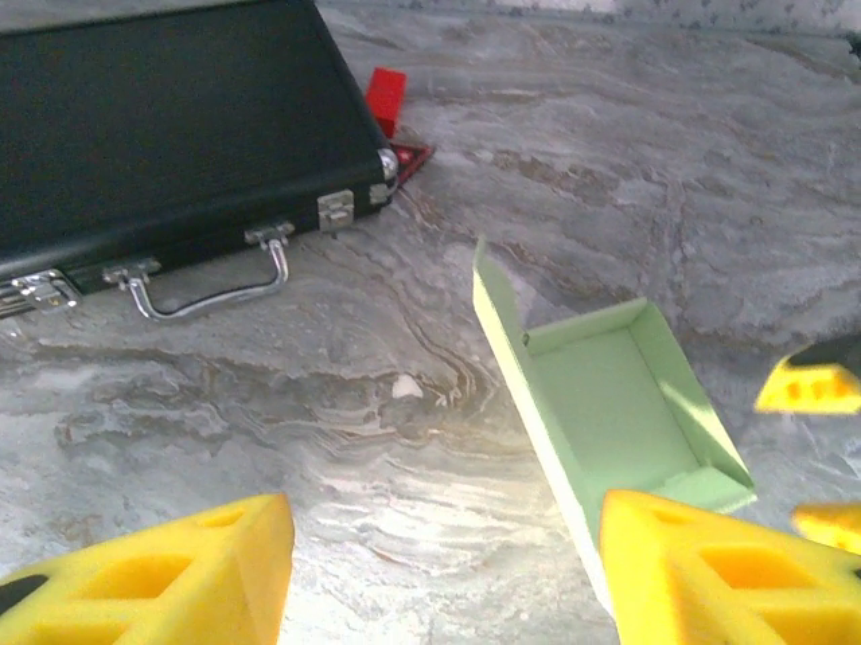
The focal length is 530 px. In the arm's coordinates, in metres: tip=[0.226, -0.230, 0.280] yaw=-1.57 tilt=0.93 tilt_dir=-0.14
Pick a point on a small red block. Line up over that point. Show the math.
Small red block: pixel (386, 88)
Going straight down, the gripper lands at: (365, 571)
Error right in the image ≈ -0.008 m, after correcting for the viewing angle (in raw pixels, the point is right of the landing spot)
Error up in the image ≈ 0.383 m
Image right, in the arm's axes = (cos(yaw), sin(yaw)) = (cos(-1.57), sin(-1.57)) = (0.001, -1.000)
Image up, in the arm's axes = (-sin(yaw), cos(yaw)) = (1.000, 0.001)
Move = error right · image right + error up · image up = -0.008 · (0.001, -1.000) + 0.383 · (1.000, 0.001) = (0.383, 0.008) m
New position = tip + move = (0.226, -0.230) + (0.383, 0.008) = (0.609, -0.222) m
Length of the move = √(0.383² + 0.008²) = 0.383 m
Lined up before the move (within 0.02 m)? 0.383 ≥ 0.02, so no
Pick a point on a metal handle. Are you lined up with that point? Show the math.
Metal handle: pixel (129, 281)
Going straight down, the gripper lands at: (365, 571)
Error right in the image ≈ -0.169 m
Error up in the image ≈ 0.173 m
Image right, in the arm's axes = (cos(yaw), sin(yaw)) = (cos(-1.57), sin(-1.57)) = (0.001, -1.000)
Image up, in the arm's axes = (-sin(yaw), cos(yaw)) = (1.000, 0.001)
Move = error right · image right + error up · image up = -0.169 · (0.001, -1.000) + 0.173 · (1.000, 0.001) = (0.173, 0.169) m
New position = tip + move = (0.226, -0.230) + (0.173, 0.169) = (0.399, -0.061) m
Length of the move = √(0.173² + 0.169²) = 0.242 m
Lined up (within 0.02 m)? 0.242 ≥ 0.02, so no
